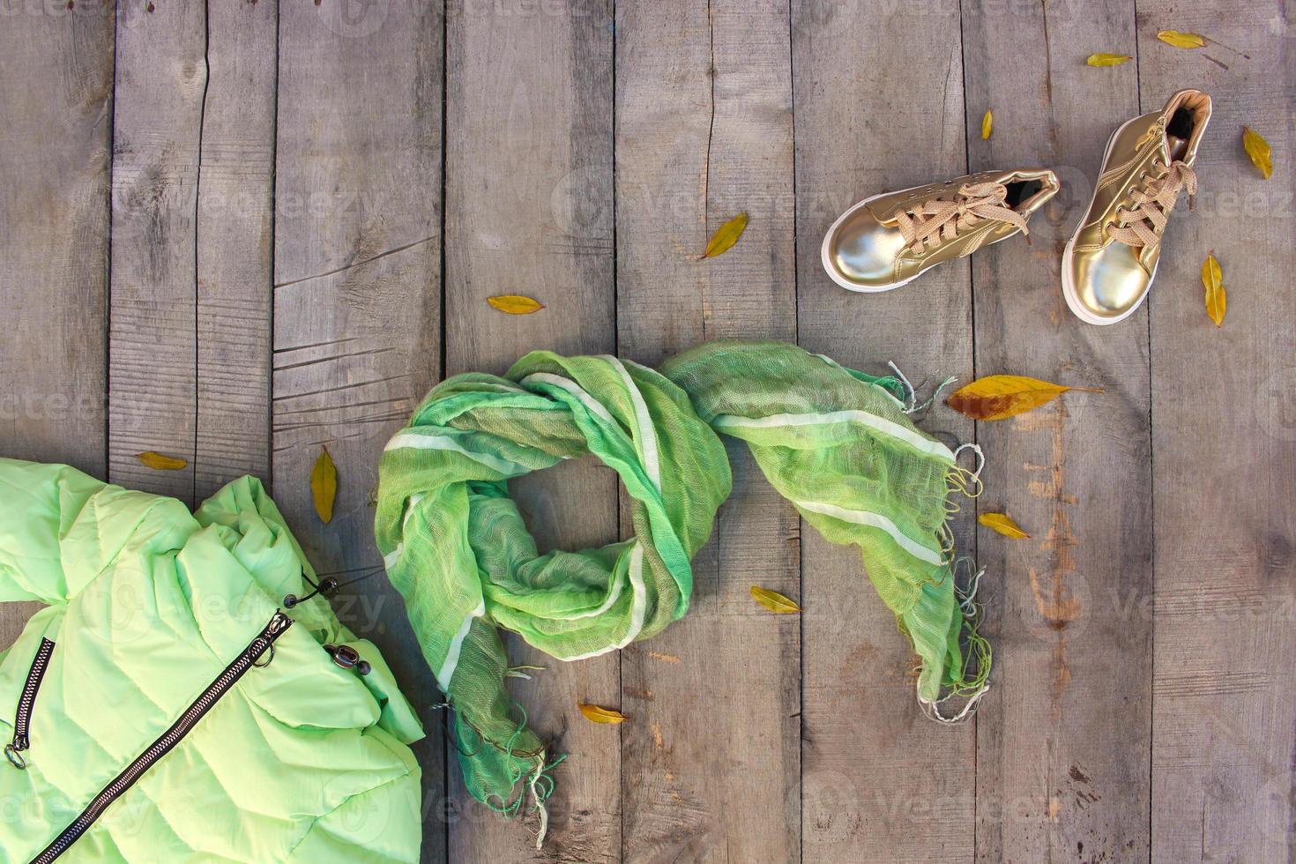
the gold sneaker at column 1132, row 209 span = 0.244 meters
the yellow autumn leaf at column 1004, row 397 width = 0.041 meters
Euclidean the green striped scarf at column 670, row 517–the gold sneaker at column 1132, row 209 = 0.531 meters
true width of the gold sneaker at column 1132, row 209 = 0.074 meters
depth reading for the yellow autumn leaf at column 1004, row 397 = 0.915 meters
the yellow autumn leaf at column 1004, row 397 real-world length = 0.154 meters
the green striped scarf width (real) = 0.546 meters
